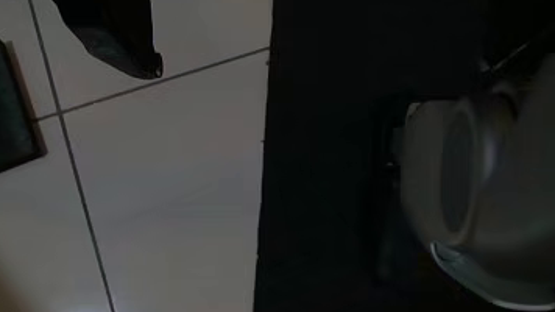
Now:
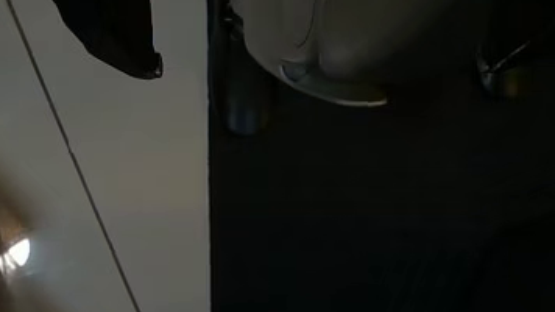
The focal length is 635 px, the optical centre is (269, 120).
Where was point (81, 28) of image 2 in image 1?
on the gripper
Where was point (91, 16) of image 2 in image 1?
on the gripper
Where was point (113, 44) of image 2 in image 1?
on the gripper
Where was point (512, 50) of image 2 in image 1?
on the gripper
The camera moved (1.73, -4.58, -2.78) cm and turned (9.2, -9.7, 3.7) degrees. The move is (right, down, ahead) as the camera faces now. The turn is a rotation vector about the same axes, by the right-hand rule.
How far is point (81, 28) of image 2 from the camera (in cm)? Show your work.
Match in image 1: it moves with the camera, so can't triangulate
Estimated depth ≈ 9.5 cm
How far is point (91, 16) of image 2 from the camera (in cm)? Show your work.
Match in image 1: it moves with the camera, so can't triangulate
Estimated depth ≈ 9.2 cm
